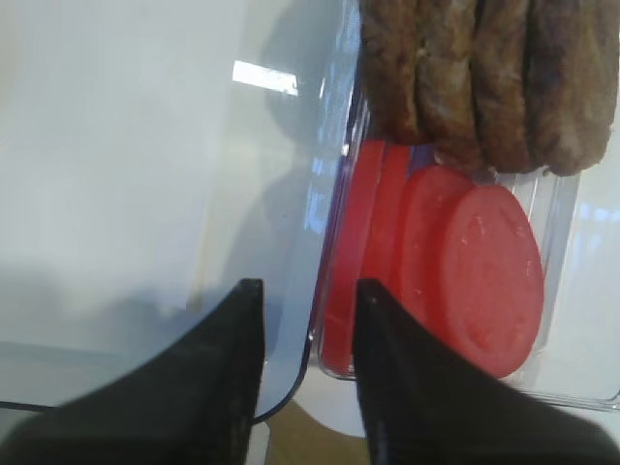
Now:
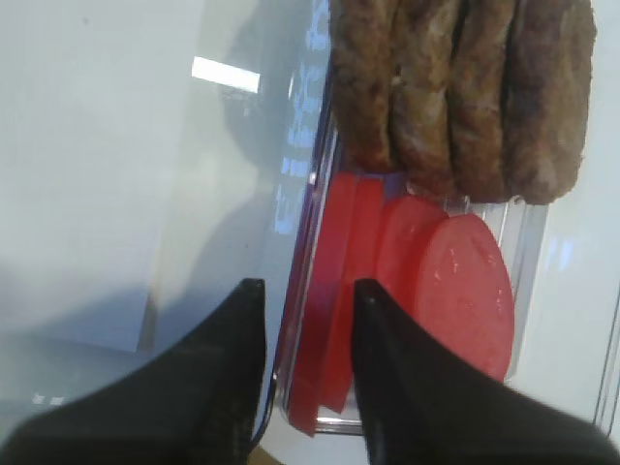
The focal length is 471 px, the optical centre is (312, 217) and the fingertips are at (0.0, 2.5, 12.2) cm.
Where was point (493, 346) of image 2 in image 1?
[522, 313]
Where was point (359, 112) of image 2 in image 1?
[387, 81]
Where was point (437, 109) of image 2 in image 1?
[460, 78]
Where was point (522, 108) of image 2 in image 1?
[543, 76]
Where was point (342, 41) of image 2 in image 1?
[370, 15]
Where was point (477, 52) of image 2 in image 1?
[498, 25]
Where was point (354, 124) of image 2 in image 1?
[382, 92]
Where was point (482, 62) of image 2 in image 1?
[504, 34]
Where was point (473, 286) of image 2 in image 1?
[501, 253]
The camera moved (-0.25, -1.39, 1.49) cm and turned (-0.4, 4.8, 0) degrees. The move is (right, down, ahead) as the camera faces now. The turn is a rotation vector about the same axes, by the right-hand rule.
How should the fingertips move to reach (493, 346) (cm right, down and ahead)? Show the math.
In image 1: (522, 313)
Lens distortion: small
Without the rotation = (522, 313) rotated by (0.4, -4.8, 0) degrees = (476, 307)
Parallax in y = 307 - 346 = -39 px
Pixels from centre = 307 - 217 = 90 px
Depth = (focal length * move down - pixels from centre * move ahead) / parallax = (471 * (-1.39) - 90 * 1.49) / (-39) = (-654.69 - 134.1) / (-39) = -788.79 / (-39) = 20.2 cm
Right of the camera = (x - centre x) * depth / focal length = (493 - 312) * 20.2 / 471 = 7.8 cm
Down from the camera = (y - centre y) * depth / focal length = (346 - 217) * 20.2 / 471 = 5.5 cm
Offset = (right, down, depth) - fingertips = (7.8, 5.5, 20.2) - (0.0, 2.5, 12.2) = (7.8, 3.0, 8.0) cm
Between the fingers? no
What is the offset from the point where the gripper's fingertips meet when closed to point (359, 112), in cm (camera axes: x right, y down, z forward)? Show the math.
In image 1: (387, 81)
Lens distortion: small
Without the rotation = (387, 81) rotated by (0.4, -4.8, 0) degrees = (347, 79)
Parallax in y = 79 - 112 = -33 px
Pixels from centre = 79 - 217 = -138 px
Depth = (focal length * move down - pixels from centre * move ahead) / parallax = (471 * (-1.39) - (-138) * 1.49) / (-33) = (-654.69 - (-205.62)) / (-33) = -449.07 / (-33) = 13.6 cm
Right of the camera = (x - centre x) * depth / focal length = (359 - 312) * 13.6 / 471 = 1.4 cm
Down from the camera = (y - centre y) * depth / focal length = (112 - 217) * 13.6 / 471 = -3.0 cm
Offset = (right, down, depth) - fingertips = (1.4, -3.0, 13.6) - (0.0, 2.5, 12.2) = (1.4, -5.5, 1.4) cm
Between the fingers? no
